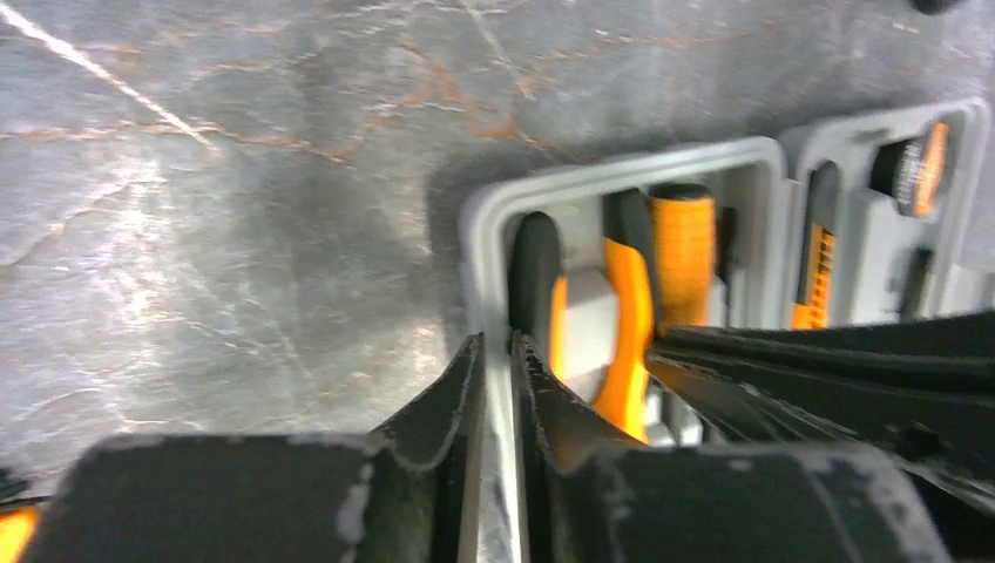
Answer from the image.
In this picture, how far from the camera is the screwdriver at (536, 280)?

14.9 cm

Sideways, where's the screwdriver at (536, 280) compared to the fingertips?

Right: 1.1 cm

